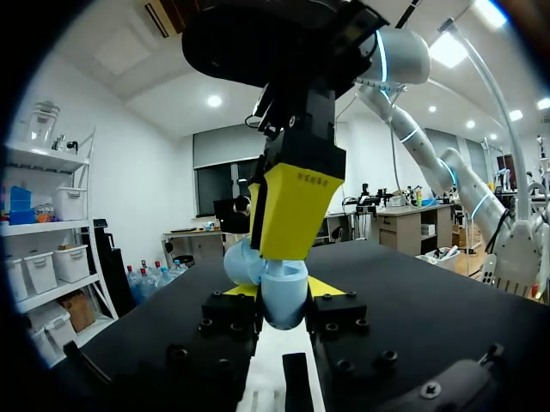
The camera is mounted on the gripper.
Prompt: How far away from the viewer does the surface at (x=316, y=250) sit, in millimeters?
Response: 655 millimeters.

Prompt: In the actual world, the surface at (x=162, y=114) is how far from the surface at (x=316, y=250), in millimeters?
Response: 2744 millimeters.

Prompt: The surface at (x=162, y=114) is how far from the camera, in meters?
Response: 1.933 meters.

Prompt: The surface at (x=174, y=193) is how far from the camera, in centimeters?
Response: 264.1 centimeters.

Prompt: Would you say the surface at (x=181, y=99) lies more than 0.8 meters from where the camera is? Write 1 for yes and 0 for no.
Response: 1

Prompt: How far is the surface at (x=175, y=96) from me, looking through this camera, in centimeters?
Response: 166.5 centimeters.

